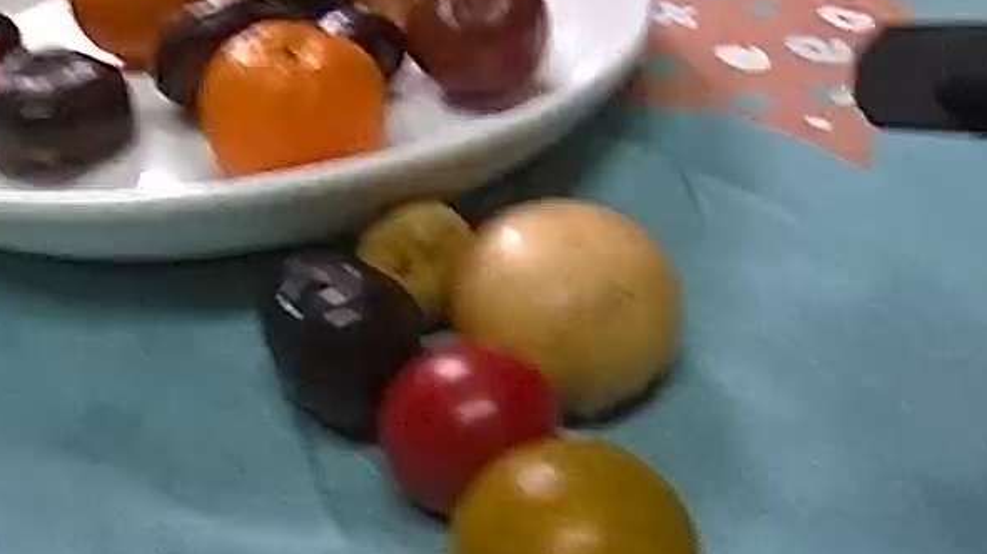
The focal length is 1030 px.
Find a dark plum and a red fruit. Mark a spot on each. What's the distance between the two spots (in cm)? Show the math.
Dark plum: pixel (338, 334), depth ≈ 18.9 cm
Red fruit: pixel (468, 412), depth ≈ 17.3 cm
Difference across the image ≈ 2.7 cm
Depth difference = 18.9 - 17.3 = 1.6 cm
Total distance = sqrt(difference across the image^2 + depth difference^2) = sqrt(2.7^2 + 1.6^2) = 3.1 cm
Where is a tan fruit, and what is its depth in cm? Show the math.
Position in the image: (568, 304)
Edge pixels: (483, 225), (669, 375)
Apparent size = sqrt((669 - 483)^2 + (375 - 225)^2) = 239 px
True size ≈ 4.7 cm
Depth = focal length * true size / apparent size = 1030 * 4.7 / 239 = 20.3 cm
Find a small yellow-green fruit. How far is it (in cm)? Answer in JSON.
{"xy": [418, 246], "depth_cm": 21.2}
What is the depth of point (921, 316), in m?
0.218
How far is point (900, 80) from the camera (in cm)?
14.6
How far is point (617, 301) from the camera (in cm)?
19.0
